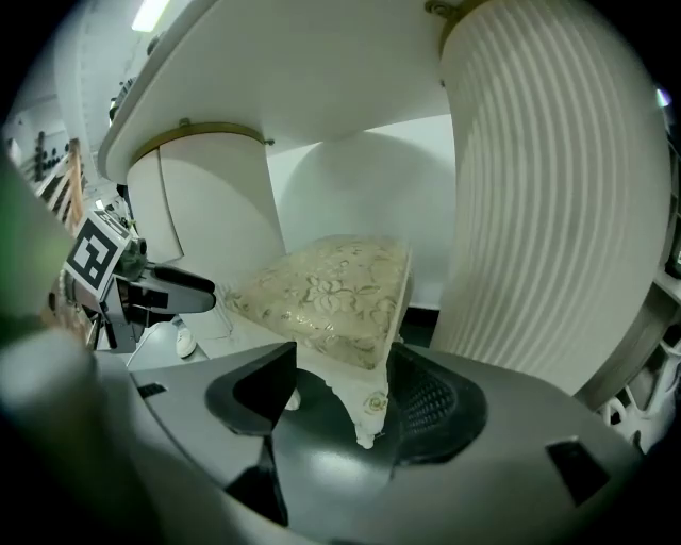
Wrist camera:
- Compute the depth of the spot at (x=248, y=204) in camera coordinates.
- 32.9 cm
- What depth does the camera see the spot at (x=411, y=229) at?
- 52.4 cm
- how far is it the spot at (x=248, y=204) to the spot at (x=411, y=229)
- 49.6 cm
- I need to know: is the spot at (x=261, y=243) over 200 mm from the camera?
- yes
